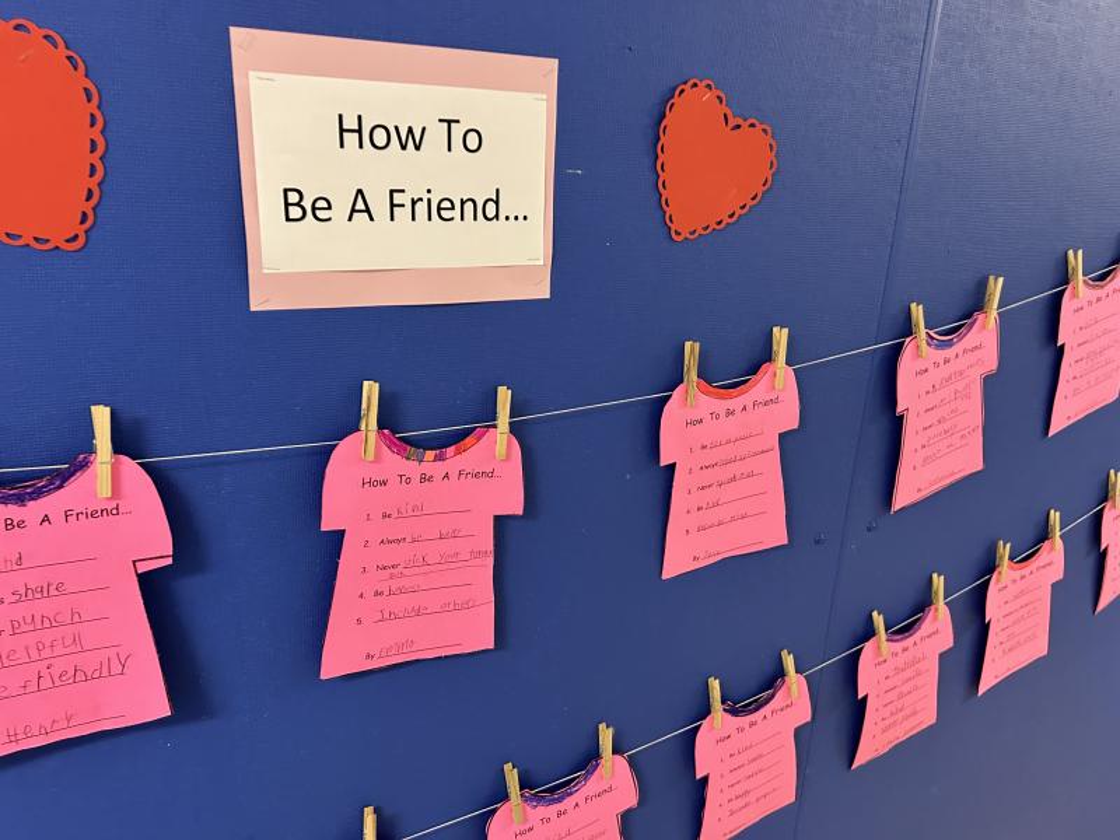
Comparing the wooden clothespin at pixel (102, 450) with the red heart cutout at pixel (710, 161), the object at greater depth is the red heart cutout.
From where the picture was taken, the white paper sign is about 88 cm away.
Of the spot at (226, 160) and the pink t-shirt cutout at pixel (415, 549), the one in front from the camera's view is the spot at (226, 160).
